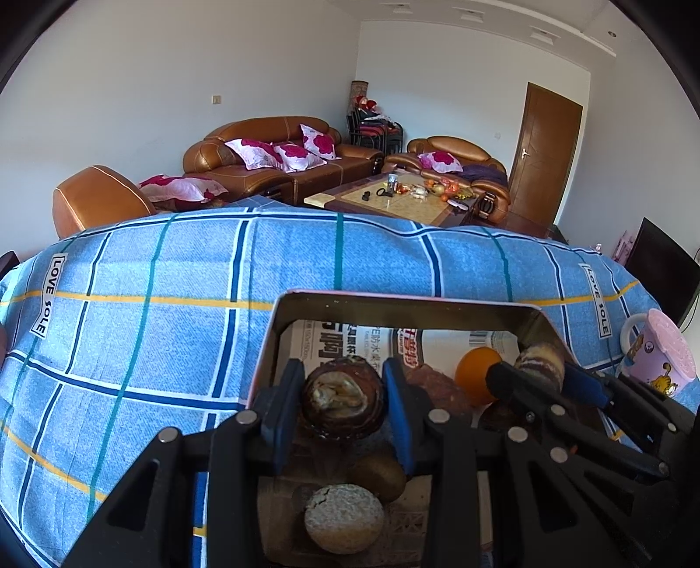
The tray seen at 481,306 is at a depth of 17.2 cm.
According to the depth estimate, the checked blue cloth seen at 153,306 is 17.4 cm from the camera.
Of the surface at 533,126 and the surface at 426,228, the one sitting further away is the surface at 533,126.
